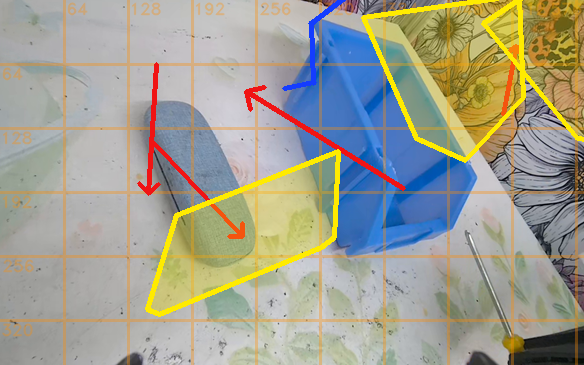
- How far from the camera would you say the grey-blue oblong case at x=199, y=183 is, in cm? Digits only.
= 28.9
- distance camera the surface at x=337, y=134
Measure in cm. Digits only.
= 36.2
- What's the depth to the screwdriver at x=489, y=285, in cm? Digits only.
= 45.7
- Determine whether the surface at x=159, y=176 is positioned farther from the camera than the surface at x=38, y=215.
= yes
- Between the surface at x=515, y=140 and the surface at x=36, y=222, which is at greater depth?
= surface at x=515, y=140
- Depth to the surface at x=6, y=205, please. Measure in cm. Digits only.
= 25.3
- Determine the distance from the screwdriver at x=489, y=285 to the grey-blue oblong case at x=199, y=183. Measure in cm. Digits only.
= 42.9
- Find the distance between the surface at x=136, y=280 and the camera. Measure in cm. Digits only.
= 26.5
